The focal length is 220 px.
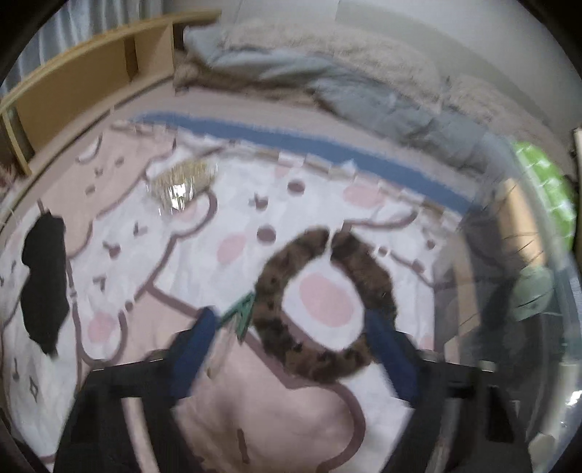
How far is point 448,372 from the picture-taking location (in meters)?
0.057

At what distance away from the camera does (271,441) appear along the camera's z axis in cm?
14.4

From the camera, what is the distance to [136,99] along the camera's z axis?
497 mm

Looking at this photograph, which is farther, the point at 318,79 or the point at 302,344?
the point at 318,79

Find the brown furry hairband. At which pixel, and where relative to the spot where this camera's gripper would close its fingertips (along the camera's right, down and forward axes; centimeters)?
[320,305], offset (2.5, 1.8, 9.0)

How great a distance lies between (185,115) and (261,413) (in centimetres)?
55.6

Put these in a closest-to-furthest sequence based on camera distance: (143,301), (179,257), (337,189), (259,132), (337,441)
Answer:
(337,441), (143,301), (179,257), (337,189), (259,132)

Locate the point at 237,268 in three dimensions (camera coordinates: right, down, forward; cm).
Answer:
(-5.9, 1.9, 23.4)

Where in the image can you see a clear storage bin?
(516, 291)

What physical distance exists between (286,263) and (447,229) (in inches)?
9.76

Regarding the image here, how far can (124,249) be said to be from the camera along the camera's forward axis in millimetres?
233

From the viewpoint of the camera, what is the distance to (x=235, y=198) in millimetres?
286

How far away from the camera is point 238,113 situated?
0.420 meters

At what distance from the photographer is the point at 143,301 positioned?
0.201 meters

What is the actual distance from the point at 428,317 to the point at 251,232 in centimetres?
23.1

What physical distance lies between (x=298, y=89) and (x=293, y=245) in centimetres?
43.5

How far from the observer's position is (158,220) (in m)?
0.261

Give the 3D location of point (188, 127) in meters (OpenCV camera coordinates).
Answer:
(-0.211, -0.246, 0.367)

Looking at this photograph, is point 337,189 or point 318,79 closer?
point 337,189
